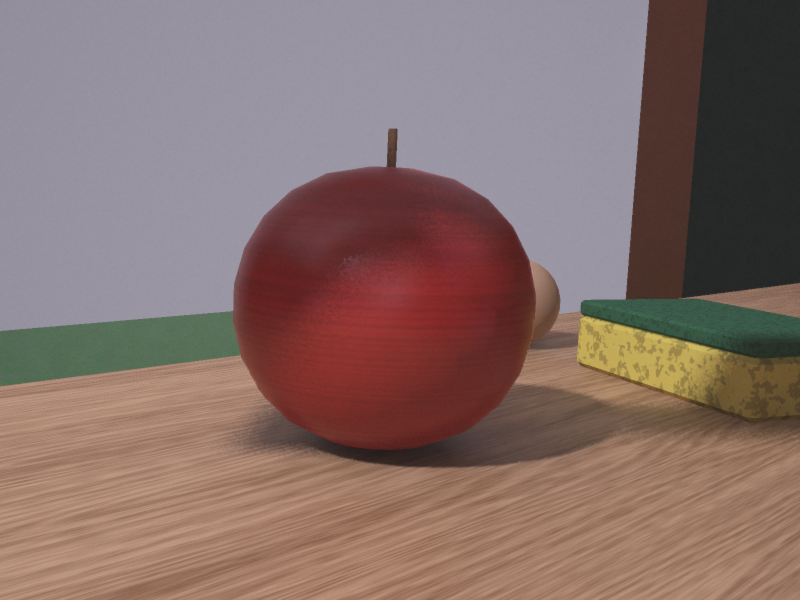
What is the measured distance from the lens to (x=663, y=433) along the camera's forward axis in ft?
0.917

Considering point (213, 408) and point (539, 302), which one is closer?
point (213, 408)

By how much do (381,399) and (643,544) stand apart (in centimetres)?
6.7

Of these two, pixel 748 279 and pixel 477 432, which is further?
pixel 748 279

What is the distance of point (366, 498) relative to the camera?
21.0 centimetres

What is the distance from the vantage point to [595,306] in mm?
368

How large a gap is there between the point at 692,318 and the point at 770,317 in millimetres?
36

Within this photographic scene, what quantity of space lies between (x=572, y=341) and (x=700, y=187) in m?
1.849

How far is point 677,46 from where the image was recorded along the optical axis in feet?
16.389

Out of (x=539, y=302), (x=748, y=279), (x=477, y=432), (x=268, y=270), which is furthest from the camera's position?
(x=748, y=279)

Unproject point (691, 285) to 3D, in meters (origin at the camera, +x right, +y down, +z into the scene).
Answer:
(0.685, -0.034, 2.192)

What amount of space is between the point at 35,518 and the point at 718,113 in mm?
2145

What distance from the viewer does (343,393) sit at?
219 mm

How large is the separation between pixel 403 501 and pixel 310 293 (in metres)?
0.052

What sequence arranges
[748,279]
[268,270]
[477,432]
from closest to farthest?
[268,270]
[477,432]
[748,279]

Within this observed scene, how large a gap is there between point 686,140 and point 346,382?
16.419 feet

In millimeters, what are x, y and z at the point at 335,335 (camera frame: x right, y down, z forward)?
(-15, 8, 215)

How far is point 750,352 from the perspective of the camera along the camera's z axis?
11.61 inches

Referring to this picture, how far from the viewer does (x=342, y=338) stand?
0.214 m

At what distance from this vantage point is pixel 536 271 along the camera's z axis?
40.7cm

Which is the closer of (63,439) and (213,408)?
(63,439)

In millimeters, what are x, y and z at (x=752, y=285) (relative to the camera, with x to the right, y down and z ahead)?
(792, -33, 2094)

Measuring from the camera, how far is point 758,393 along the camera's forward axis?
0.295 m
